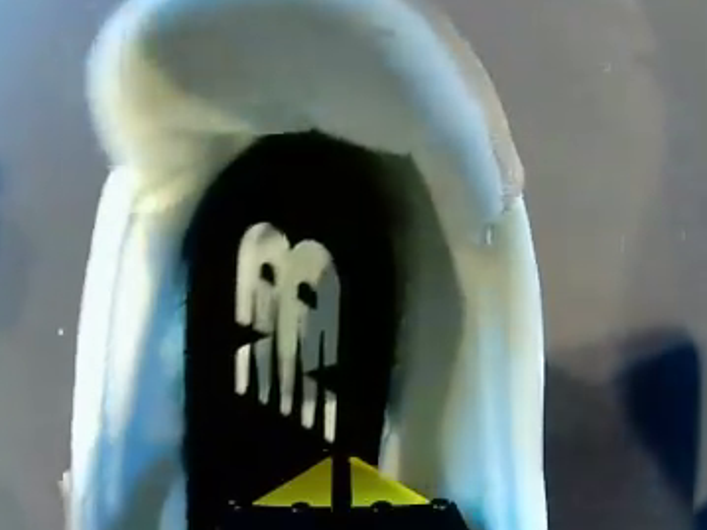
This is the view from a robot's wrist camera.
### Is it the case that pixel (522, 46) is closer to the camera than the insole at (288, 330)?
no

